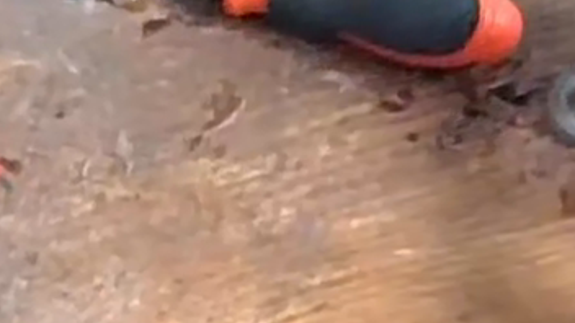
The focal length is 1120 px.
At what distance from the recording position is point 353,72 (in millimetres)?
403

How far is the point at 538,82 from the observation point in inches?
15.96

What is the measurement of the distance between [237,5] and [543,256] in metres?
0.135

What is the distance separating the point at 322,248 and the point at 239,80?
0.230ft

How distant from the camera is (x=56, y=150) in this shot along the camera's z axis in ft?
1.270

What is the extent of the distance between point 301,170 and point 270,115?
0.024 meters

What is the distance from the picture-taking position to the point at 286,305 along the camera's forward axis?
1.196ft

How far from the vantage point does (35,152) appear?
38.7 cm

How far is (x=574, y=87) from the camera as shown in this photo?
39.3cm

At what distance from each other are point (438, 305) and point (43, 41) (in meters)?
0.171

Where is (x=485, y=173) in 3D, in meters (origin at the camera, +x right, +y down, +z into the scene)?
(0.066, 0.004, 0.387)

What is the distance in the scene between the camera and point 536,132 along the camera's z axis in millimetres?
396

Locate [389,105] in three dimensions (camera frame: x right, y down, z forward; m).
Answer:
(0.036, -0.020, 0.399)

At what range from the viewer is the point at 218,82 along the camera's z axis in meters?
0.402

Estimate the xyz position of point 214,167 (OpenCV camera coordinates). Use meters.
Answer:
(-0.025, 0.002, 0.387)

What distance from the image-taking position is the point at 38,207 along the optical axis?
377 millimetres

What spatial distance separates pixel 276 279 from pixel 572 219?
0.101m
